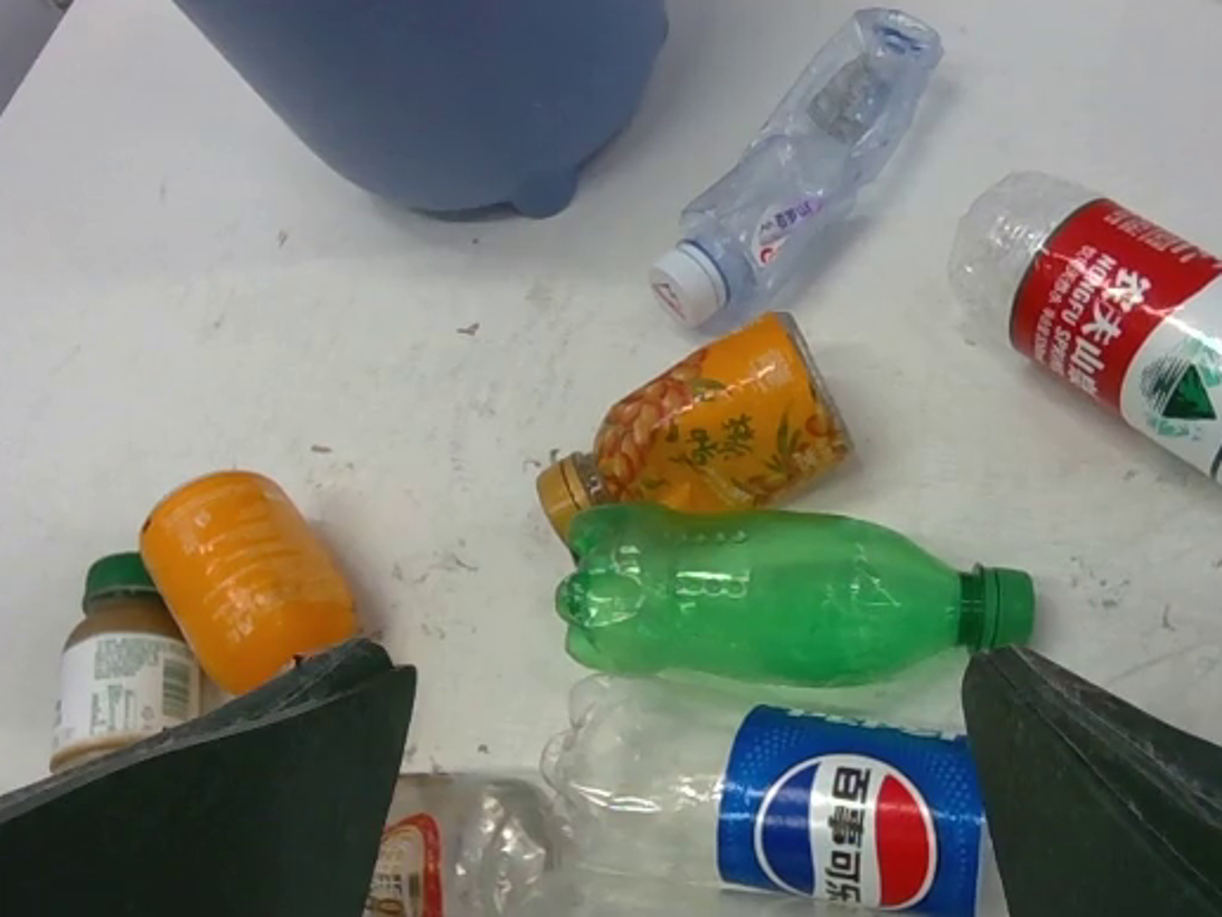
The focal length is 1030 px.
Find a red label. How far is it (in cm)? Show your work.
Position in the image: (1112, 277)
Endpoints: (1050, 370), (1158, 227)
Apparent size = sqrt((1158 - 1050)^2 + (370 - 227)^2) = 179 px
Actual size ≈ 5.8 cm
Distance = focal length * actual size / apparent size = 1030 * 5.8 / 179 = 33.4 cm
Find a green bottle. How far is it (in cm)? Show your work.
Position in the image: (757, 596)
Endpoints: (562, 583), (1032, 614)
Apparent size = sqrt((1032 - 562)^2 + (614 - 583)^2) = 471 px
Actual size ≈ 15.7 cm
Distance = focal length * actual size / apparent size = 1030 * 15.7 / 471 = 34.3 cm
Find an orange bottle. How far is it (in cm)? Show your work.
Position in the image: (249, 575)
Endpoints: (174, 612), (315, 535)
Apparent size = sqrt((315 - 174)^2 + (612 - 535)^2) = 161 px
Actual size ≈ 6.1 cm
Distance = focal length * actual size / apparent size = 1030 * 6.1 / 161 = 39.0 cm
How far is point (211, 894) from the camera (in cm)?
9.1
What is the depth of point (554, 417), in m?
0.462
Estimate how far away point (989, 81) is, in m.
0.477
